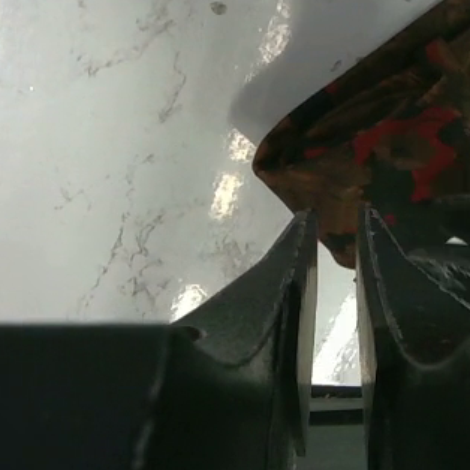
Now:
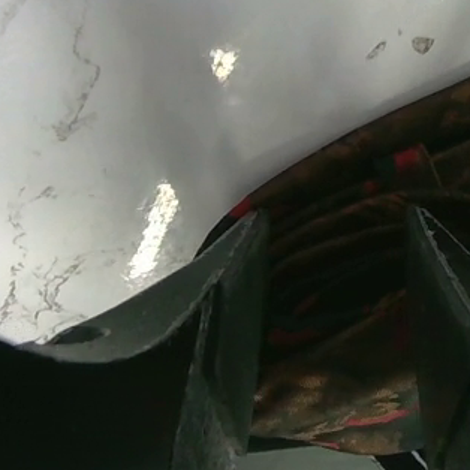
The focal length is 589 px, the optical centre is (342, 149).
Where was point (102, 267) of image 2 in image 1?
[176, 218]
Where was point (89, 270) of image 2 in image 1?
[167, 220]
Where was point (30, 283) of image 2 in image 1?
[132, 229]
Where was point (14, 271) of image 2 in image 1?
[123, 218]
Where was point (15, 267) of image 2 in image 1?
[125, 215]
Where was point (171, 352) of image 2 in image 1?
on the gripper
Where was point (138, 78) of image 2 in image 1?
[205, 83]
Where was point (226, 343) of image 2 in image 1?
on the gripper
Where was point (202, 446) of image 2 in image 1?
on the gripper
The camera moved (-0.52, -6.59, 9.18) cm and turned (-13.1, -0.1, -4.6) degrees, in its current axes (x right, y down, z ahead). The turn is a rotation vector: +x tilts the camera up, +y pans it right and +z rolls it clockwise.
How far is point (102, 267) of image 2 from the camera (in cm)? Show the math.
Same point in image 1: (176, 218)
Lens distortion: small
Corrected for the turn = (176, 218) rotated by (13.1, 0.1, 4.6) degrees = (177, 69)
Parallax in y = 69 - 267 = -198 px
Pixels from centre = 69 - 149 = -80 px
Depth = (focal length * move down - pixels from centre * move ahead) / parallax = (589 * (-6.59) - (-80) * 9.18) / (-198) = (-3881.51 - (-734.4)) / (-198) = -3147.11 / (-198) = 15.9 cm
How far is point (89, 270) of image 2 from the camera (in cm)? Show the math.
Same point in image 1: (167, 220)
Lens distortion: small
Corrected for the turn = (167, 220) rotated by (13.1, 0.1, 4.6) degrees = (168, 71)
Parallax in y = 71 - 270 = -199 px
Pixels from centre = 71 - 149 = -78 px
Depth = (focal length * move down - pixels from centre * move ahead) / parallax = (589 * (-6.59) - (-78) * 9.18) / (-199) = (-3881.51 - (-716.04)) / (-199) = -3165.47 / (-199) = 15.9 cm
